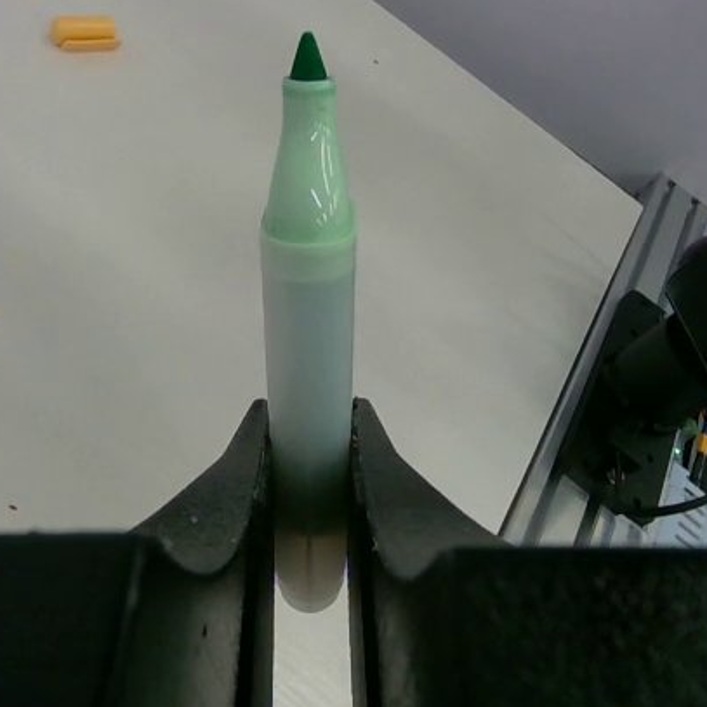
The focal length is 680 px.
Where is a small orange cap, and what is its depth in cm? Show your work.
Pixel: (85, 33)
Opposite edges: (51, 33), (115, 33)
Size in pixels = 115 - 51 = 64 px
Real size ~ 4.3 cm
Depth = focal length * real size / size in pixels = 680 * 4.3 / 64 = 45.7 cm
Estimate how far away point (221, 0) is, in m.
0.568
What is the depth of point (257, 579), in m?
0.080
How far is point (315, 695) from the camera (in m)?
0.308
